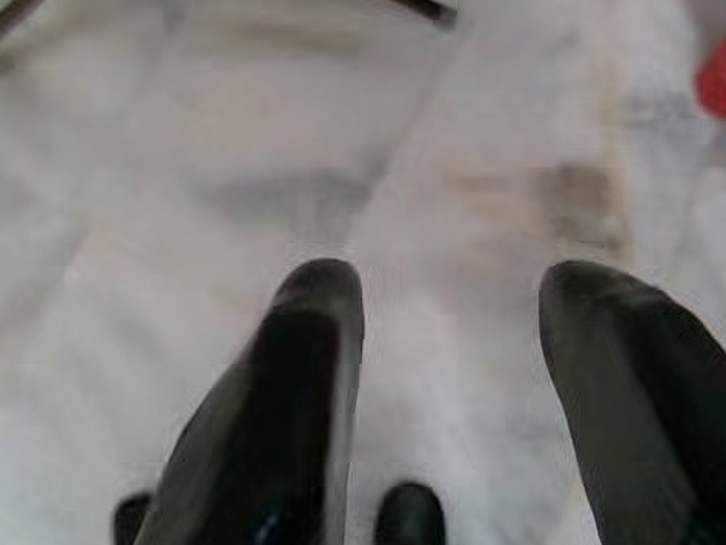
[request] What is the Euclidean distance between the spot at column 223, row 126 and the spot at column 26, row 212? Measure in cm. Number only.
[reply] 26.7
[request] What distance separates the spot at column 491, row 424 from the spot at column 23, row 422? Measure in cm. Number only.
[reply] 50.6
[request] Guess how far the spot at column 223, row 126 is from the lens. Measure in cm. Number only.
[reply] 77.0
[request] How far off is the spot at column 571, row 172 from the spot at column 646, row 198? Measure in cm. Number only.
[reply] 8.9
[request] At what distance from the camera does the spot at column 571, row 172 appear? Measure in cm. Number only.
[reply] 71.8
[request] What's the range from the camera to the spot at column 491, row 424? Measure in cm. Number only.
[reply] 64.9
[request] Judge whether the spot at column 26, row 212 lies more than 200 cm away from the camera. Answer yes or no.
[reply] No.
